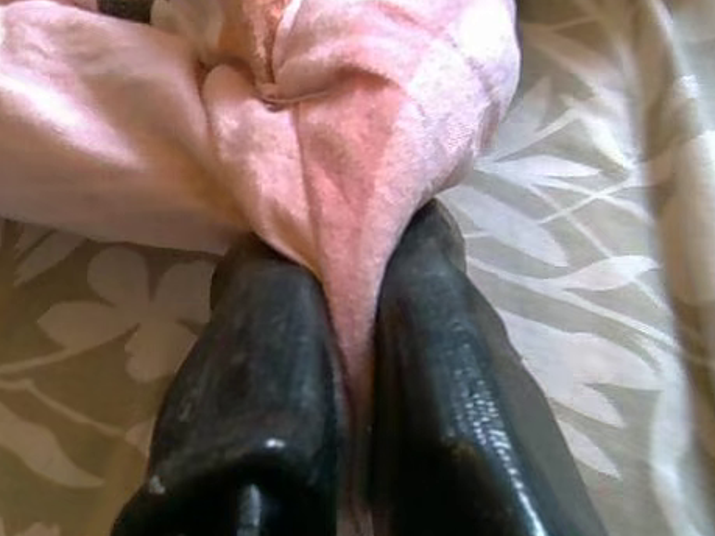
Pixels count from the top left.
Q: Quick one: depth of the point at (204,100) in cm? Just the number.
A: 8.9
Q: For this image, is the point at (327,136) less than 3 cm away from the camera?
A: no
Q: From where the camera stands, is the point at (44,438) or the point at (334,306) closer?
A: point at (334,306)
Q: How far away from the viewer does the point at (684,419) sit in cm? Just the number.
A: 16.0
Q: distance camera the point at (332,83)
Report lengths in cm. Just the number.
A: 7.8
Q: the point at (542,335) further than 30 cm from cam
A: no
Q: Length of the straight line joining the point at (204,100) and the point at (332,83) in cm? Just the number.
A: 2.2
